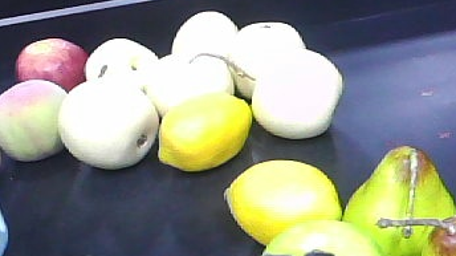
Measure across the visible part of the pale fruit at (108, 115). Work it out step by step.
Real size ≈ 8.3 cm
Edge pixels: (108, 77), (108, 169)
Size in the image = 169 − 77 = 92 px
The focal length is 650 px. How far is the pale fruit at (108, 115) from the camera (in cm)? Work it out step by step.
Depth = focal length × real size / size in the image = 650 × 8.3 / 92 = 58.6 cm
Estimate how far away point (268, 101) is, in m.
0.582
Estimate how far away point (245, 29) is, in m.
0.672
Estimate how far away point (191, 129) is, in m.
0.561
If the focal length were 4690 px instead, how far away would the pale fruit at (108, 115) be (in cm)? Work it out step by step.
Depth = focal length × real size / size in the image = 4690 × 8.3 / 92 = 423.1 cm
